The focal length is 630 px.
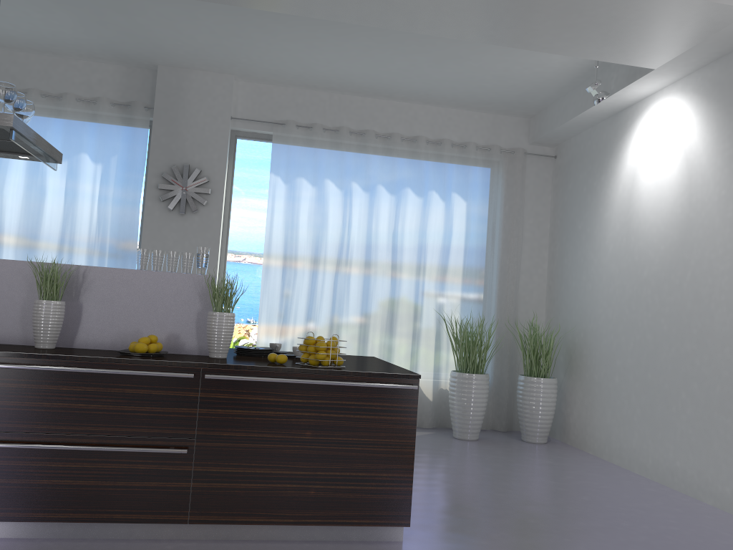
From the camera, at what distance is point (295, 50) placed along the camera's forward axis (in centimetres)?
578

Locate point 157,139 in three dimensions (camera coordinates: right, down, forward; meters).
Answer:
(-2.09, -1.35, 6.33)

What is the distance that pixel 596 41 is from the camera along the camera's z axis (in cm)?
453

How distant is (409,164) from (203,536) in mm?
4709

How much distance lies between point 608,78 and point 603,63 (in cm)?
14

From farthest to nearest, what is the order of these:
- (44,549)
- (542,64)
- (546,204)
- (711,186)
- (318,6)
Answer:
(546,204)
(542,64)
(711,186)
(318,6)
(44,549)

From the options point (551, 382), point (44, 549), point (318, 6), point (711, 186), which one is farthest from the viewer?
point (551, 382)

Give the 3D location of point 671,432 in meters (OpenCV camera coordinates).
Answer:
(2.33, 1.20, 4.86)

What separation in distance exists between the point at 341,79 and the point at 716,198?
3615mm

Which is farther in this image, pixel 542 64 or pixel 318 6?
pixel 542 64

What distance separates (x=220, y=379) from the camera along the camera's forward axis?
121 inches

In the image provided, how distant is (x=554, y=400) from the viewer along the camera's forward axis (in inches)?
248

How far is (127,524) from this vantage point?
9.91 feet

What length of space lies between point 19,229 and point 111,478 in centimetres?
404

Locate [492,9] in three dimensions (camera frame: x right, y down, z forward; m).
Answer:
(0.83, -1.75, 4.18)

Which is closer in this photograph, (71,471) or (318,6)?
(71,471)

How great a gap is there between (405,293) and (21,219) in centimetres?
386

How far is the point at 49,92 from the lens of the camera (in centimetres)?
628

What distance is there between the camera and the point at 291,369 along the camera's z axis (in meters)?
3.13

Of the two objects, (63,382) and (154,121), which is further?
(154,121)

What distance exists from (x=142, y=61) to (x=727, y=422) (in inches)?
235

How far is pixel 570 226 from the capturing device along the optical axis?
6687mm

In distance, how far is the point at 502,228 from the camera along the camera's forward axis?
704 cm
